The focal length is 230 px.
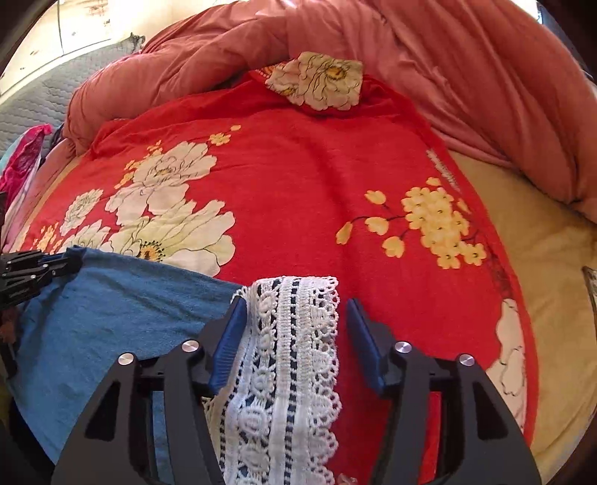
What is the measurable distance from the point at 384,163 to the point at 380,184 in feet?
0.121

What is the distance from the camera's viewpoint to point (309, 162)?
0.225 meters

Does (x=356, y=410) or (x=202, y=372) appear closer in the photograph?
(x=202, y=372)

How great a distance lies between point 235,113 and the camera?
1.143 ft

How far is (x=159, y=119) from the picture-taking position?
1.202 ft

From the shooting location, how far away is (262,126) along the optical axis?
294 mm

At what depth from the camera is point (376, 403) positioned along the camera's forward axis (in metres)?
0.087

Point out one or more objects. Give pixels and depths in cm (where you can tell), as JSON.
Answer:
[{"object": "lace hem", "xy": [294, 335]}, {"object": "beige sheet", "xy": [540, 261]}, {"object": "pants", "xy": [123, 302], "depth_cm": 12.8}]

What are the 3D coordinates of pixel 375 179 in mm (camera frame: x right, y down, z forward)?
(69, -58, 188)

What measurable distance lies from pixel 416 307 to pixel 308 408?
0.266ft

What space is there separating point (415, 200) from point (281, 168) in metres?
0.133

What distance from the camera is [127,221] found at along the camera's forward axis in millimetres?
207

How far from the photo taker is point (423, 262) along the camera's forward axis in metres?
0.133

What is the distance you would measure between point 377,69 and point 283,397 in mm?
422

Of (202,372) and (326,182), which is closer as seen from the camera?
(202,372)

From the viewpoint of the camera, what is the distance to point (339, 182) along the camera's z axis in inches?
7.47

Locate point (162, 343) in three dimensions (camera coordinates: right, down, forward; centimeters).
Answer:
(-7.8, 5.7, 10.8)

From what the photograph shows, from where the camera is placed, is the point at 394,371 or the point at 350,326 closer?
the point at 394,371
